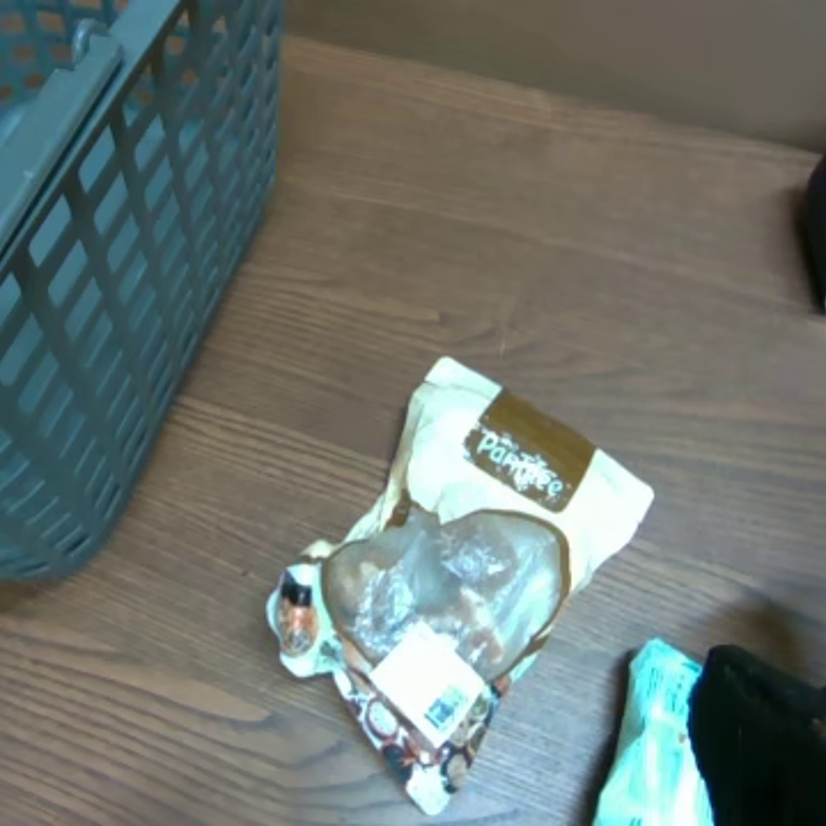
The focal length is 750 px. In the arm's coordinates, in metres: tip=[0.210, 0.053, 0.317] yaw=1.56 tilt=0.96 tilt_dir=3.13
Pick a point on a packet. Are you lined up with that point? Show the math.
Packet: at (414, 609)
Going straight down, the gripper lands at: (323, 789)
Offset right in the picture: about 0.046 m
Offset up in the picture: about 0.084 m
Picture right, in the arm's axes = (cos(yaw), sin(yaw)) = (cos(1.56), sin(1.56)) = (0.011, 1.000)
Picture up, in the arm's axes = (-sin(yaw), cos(yaw)) = (-1.000, 0.011)
Move = offset right * picture right + offset up * picture up = 0.046 * (0.011, 1.000) + 0.084 * (-1.000, 0.011) = (-0.083, 0.047) m
Goal = tip + move = (0.210, 0.053) + (-0.083, 0.047) = (0.127, 0.100) m
Distance to move = sqrt((-0.083)^2 + 0.047^2) = 0.095 m
Lined up (within 0.02 m)? 0.095 >= 0.02, so no
